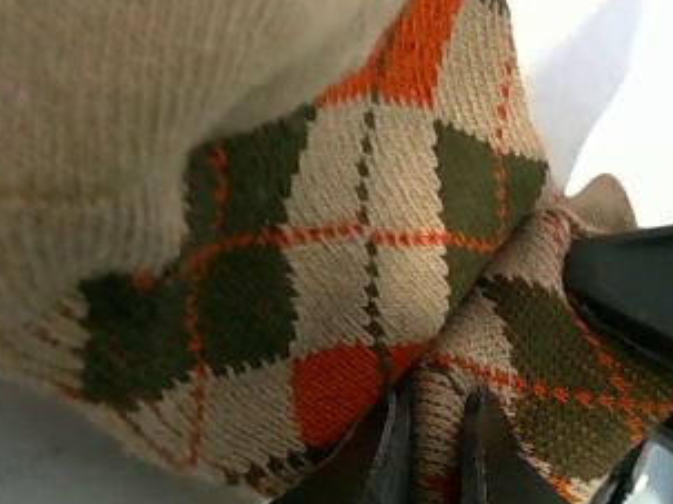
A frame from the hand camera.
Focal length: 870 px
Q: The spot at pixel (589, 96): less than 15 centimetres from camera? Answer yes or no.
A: No.
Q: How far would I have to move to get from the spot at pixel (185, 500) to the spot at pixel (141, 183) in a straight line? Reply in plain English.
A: The 3D distance between the spot at pixel (185, 500) and the spot at pixel (141, 183) comes to 5.8 centimetres.
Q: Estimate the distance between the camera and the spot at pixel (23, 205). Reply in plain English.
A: Relative to the camera, the spot at pixel (23, 205) sits at a depth of 7.2 centimetres.
